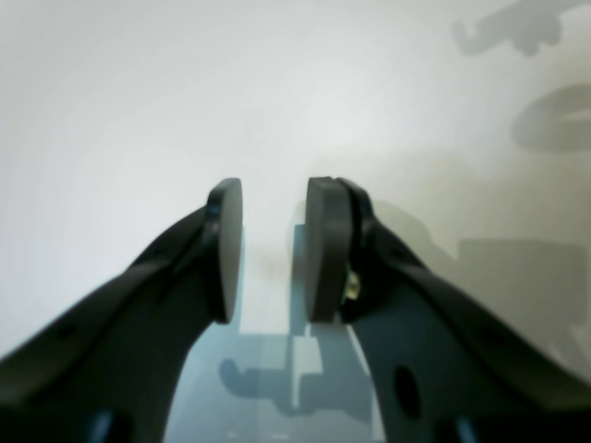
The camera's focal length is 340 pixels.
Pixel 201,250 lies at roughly 8.7 cm from the camera.
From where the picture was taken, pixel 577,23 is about 15.8 cm away.
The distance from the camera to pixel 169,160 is 16.7 cm.
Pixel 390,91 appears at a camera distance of 16.2 cm.
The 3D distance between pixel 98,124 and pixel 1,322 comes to 11.4 cm.
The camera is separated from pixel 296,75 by 16.6 cm.
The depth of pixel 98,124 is 17.0 cm.
